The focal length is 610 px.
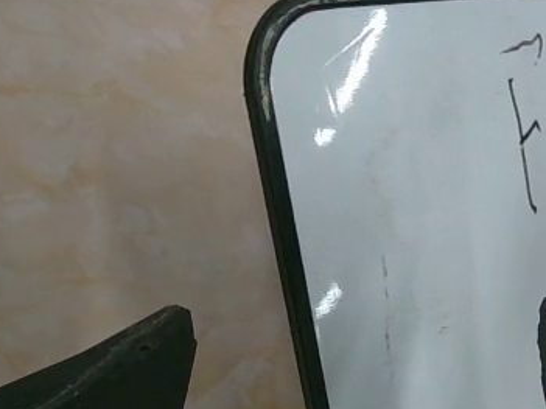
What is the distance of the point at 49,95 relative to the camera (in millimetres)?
336

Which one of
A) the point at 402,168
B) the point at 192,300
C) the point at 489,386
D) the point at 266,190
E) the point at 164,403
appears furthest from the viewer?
the point at 192,300

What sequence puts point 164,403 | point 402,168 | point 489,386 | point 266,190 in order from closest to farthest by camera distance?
point 164,403 < point 266,190 < point 402,168 < point 489,386

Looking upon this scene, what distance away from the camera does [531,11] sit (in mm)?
217

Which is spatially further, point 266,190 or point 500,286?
point 500,286

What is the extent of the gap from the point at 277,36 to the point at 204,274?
17.4cm

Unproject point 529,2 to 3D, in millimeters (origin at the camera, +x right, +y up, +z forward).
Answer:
(94, 75, 216)

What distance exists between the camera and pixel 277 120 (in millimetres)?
164

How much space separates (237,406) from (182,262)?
77mm

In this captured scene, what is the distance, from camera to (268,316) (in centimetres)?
31.5

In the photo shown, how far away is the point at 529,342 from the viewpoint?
0.722ft

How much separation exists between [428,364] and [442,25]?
0.11 meters

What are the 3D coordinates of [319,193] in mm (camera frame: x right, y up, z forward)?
(13, 3, 170)

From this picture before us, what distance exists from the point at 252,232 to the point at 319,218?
170 millimetres

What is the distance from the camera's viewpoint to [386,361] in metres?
0.18

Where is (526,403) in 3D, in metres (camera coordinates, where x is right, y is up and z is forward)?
(0.097, -0.077, 0.219)

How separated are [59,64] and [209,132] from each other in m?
0.09

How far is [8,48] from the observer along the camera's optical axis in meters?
0.34

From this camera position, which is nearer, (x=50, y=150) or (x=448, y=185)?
(x=448, y=185)

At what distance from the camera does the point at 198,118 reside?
36.3cm

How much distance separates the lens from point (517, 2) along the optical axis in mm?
213

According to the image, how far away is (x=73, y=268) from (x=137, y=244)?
0.03m

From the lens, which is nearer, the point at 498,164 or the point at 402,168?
the point at 402,168
